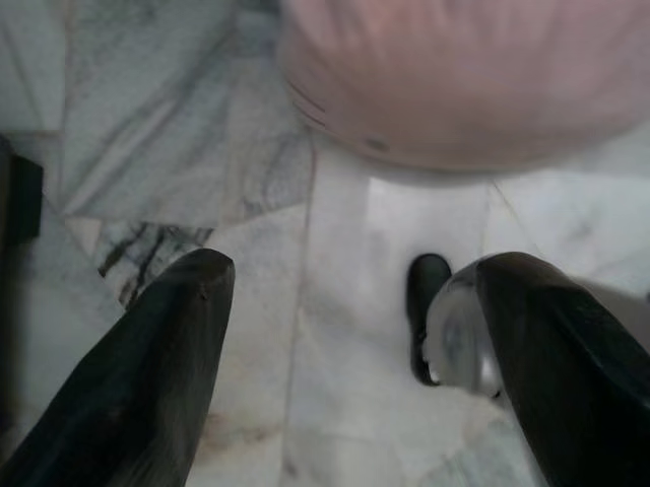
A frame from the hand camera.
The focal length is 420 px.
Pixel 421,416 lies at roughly 62 centimeters from the camera.
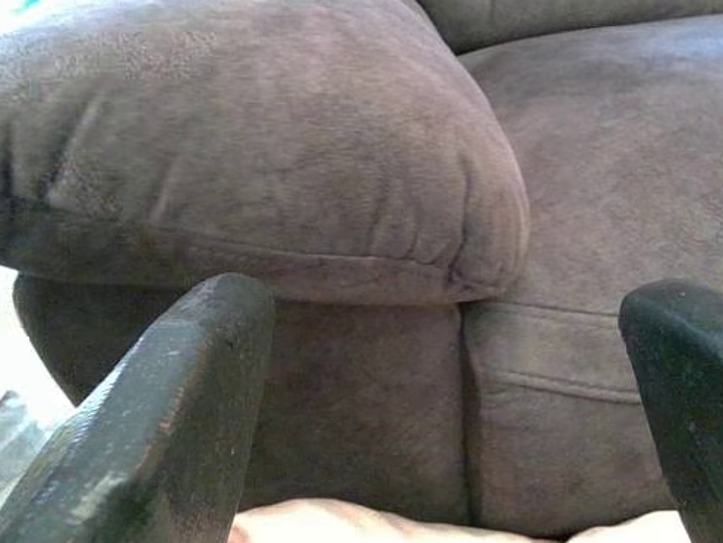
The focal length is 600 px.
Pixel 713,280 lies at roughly 30 centimeters from the camera.
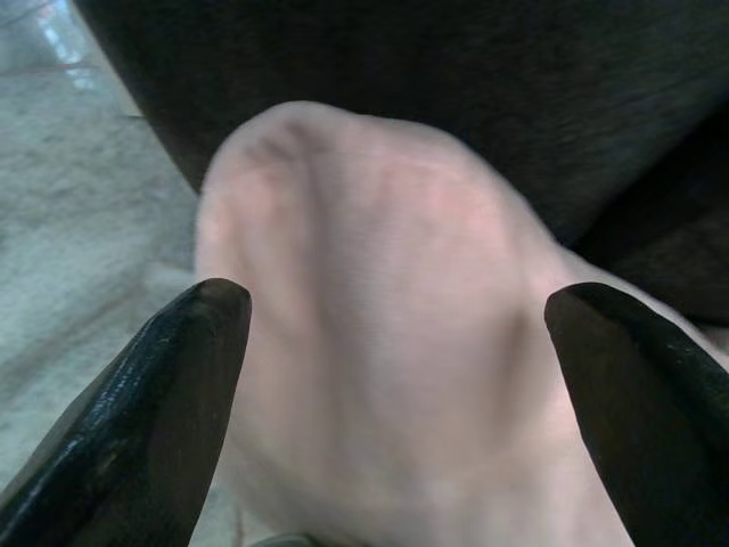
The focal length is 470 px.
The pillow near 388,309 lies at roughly 10 centimeters from the camera.
